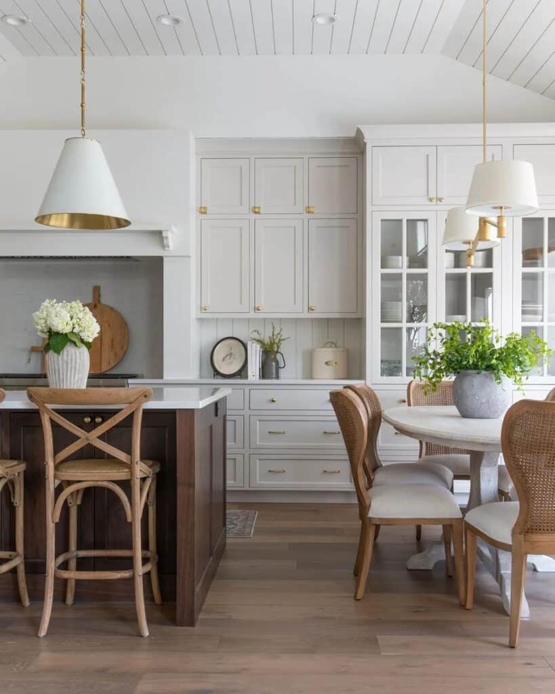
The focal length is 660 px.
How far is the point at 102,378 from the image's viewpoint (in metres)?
4.84

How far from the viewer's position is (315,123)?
4.86 m

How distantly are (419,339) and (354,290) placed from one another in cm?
63

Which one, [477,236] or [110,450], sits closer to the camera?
[110,450]

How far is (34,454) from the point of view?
108 inches

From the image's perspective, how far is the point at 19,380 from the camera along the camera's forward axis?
15.5ft

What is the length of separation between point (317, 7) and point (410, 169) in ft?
3.91

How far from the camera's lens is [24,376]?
483cm

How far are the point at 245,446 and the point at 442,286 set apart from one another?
1.75 m

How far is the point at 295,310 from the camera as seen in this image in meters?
4.86

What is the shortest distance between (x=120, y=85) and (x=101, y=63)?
0.69 ft

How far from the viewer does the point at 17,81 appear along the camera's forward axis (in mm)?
4902

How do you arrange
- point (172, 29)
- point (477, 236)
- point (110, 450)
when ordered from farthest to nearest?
point (172, 29), point (477, 236), point (110, 450)

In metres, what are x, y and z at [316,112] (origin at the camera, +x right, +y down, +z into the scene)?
(0.28, -1.73, 4.87)

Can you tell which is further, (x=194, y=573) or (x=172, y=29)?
(x=172, y=29)

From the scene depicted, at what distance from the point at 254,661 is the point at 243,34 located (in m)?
3.97

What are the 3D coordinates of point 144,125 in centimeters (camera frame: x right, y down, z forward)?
(-99, -164, 489)

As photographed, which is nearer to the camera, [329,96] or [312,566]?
[312,566]

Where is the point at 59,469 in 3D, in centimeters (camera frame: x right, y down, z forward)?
(-80, 45, 243)

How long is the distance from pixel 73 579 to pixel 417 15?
153 inches

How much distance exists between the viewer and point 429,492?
280 cm

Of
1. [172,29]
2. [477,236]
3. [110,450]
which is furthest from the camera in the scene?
[172,29]

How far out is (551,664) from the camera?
7.16 feet
